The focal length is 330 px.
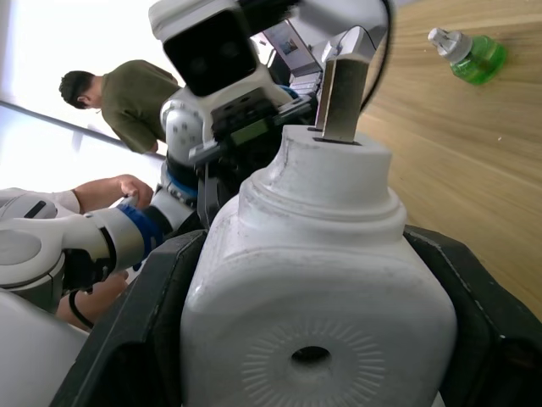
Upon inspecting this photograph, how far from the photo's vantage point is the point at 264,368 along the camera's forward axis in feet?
0.228

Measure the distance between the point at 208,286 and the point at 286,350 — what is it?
0.022 metres

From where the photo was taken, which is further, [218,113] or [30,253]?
[30,253]

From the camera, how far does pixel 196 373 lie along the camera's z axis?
6.7 cm

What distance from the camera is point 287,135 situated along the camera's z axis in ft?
0.225

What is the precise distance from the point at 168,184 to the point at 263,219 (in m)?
0.305

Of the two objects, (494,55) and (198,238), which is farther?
(494,55)

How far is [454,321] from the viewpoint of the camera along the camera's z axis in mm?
65

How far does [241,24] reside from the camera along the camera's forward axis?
0.518ft

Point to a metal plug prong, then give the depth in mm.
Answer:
(341, 97), 68 mm

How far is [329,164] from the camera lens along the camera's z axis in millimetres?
63

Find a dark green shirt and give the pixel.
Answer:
(135, 103)

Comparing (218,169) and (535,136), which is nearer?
(218,169)

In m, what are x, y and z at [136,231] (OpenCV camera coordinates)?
(-0.134, 0.025, 0.324)

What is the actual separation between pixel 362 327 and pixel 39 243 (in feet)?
0.936

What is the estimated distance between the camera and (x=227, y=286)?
0.200 ft

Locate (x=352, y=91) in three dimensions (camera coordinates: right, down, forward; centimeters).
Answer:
(1.7, -2.4, 6.8)

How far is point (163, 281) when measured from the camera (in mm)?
70

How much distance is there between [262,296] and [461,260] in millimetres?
46
